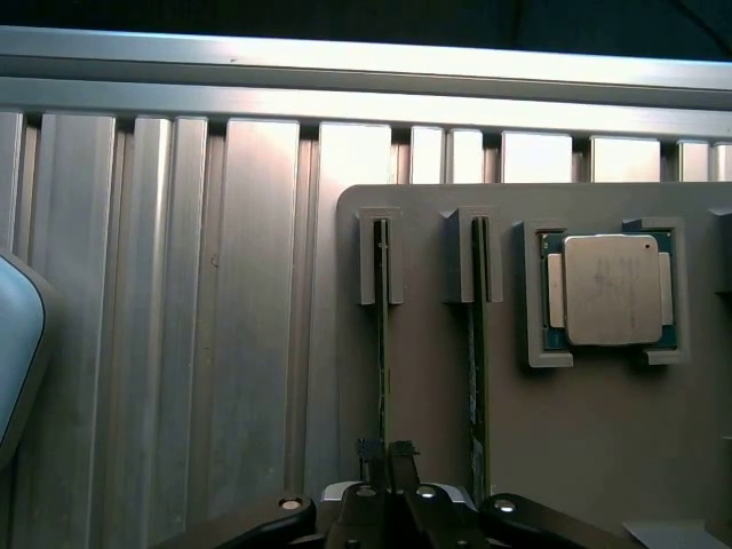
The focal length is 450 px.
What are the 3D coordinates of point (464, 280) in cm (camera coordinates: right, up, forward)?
(3.6, 0.0, 16.3)

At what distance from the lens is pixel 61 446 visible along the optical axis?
18.6 centimetres

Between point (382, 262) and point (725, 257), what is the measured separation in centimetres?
14.7

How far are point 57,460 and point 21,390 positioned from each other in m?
0.05

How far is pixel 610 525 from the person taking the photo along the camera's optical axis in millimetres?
182

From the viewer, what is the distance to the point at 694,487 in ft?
0.61

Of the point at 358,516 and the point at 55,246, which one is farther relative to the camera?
the point at 55,246

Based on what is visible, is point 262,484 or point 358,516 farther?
point 262,484

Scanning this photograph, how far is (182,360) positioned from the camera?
0.19 metres

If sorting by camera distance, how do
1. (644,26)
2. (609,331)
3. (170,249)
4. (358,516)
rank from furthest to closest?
(644,26)
(170,249)
(609,331)
(358,516)

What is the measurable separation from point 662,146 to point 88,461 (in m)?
0.28

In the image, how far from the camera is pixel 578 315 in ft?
0.56

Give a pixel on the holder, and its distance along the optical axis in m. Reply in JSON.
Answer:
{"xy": [572, 458], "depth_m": 0.183}

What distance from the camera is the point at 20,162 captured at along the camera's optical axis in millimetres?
191

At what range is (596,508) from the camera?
182 mm

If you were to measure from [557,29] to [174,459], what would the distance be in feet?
4.25

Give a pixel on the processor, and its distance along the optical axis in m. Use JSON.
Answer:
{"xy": [612, 287], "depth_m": 0.172}

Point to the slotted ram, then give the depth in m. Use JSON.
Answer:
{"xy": [381, 333], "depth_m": 0.171}

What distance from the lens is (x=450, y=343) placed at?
0.604 ft

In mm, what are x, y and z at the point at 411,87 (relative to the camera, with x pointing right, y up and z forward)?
(20, 85, 199)
